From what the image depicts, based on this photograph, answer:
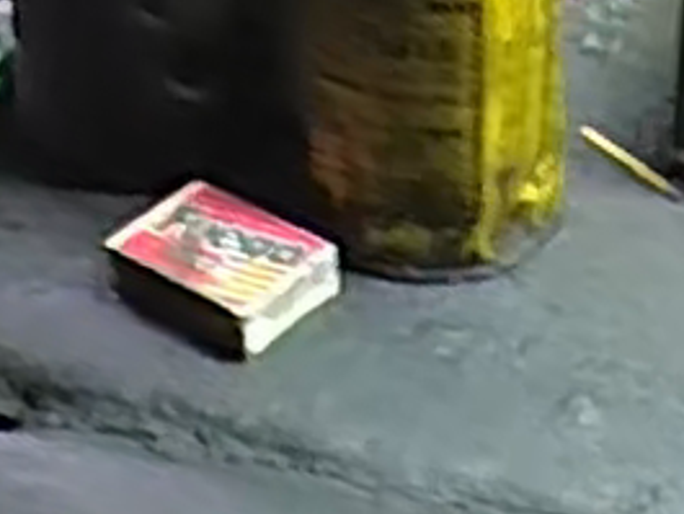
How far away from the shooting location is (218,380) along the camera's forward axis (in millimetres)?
472

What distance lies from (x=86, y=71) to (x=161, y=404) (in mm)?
112

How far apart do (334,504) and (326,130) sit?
10.6 centimetres

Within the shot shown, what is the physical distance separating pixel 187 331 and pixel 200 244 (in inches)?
0.98

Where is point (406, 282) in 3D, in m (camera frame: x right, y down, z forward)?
(0.018, 0.007, 0.497)

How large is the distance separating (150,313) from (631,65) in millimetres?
198

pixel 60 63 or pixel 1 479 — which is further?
pixel 60 63

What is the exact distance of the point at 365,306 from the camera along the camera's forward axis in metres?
0.490

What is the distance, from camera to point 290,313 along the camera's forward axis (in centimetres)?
48.3

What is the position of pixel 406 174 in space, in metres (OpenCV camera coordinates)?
(0.017, -0.022, 0.481)

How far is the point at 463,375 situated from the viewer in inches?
18.51

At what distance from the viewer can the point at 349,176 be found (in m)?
0.493

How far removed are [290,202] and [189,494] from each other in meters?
0.109

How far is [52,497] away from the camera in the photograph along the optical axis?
1.463ft

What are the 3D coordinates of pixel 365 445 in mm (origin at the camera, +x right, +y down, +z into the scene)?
(6, 48, 454)

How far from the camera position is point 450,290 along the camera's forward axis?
1.623ft

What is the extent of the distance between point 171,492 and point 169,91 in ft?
0.418

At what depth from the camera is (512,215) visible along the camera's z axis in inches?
19.52

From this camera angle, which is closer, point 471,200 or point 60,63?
point 471,200

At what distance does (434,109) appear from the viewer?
0.465 meters
